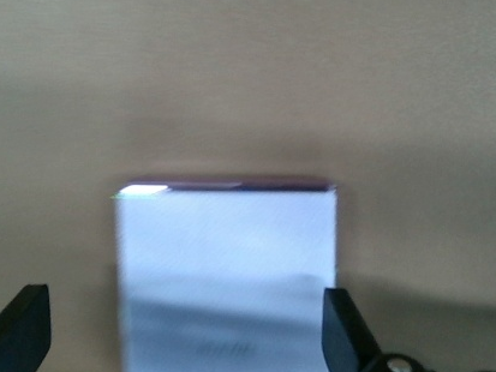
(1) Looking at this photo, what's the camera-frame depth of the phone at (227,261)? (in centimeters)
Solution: Roughly 16.7 centimetres from the viewpoint.
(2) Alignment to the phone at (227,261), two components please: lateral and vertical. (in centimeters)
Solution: Translate 1.3 centimetres to the right and 1.2 centimetres up.
